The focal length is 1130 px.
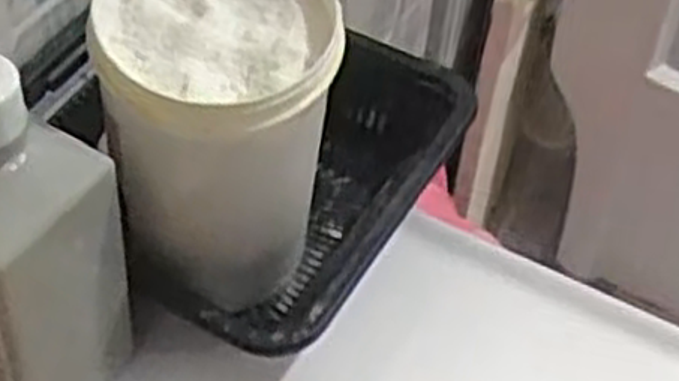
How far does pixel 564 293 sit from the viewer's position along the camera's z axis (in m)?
0.53

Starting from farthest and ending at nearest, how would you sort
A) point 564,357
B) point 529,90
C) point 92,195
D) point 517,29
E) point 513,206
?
1. point 513,206
2. point 529,90
3. point 517,29
4. point 564,357
5. point 92,195

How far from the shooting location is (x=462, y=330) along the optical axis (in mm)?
511

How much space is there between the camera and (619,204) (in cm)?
130.3

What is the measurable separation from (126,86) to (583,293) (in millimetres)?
243

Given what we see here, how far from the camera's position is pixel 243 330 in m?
0.44

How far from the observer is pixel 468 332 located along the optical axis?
1.676 ft

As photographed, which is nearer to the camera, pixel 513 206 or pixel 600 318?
pixel 600 318

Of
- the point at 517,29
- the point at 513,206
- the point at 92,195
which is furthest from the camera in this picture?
the point at 513,206

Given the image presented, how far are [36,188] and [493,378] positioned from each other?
0.23 metres

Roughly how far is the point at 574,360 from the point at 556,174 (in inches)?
40.94

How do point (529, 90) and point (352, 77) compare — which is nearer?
point (352, 77)

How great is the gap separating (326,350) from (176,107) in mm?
153

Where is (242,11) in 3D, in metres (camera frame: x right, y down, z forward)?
(-0.038, -0.070, 0.437)

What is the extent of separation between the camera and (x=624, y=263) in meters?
1.42

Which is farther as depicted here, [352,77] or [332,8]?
[352,77]

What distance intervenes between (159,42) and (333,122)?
0.547ft

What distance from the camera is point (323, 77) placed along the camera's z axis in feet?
1.34

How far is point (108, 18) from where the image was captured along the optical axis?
417 millimetres

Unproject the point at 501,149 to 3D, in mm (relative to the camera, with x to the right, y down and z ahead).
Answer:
(211, -54, 1489)

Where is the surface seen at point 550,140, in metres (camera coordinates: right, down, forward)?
(0.271, -0.065, 1.467)

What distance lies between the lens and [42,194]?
37.8 cm

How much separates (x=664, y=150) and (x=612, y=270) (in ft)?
0.91
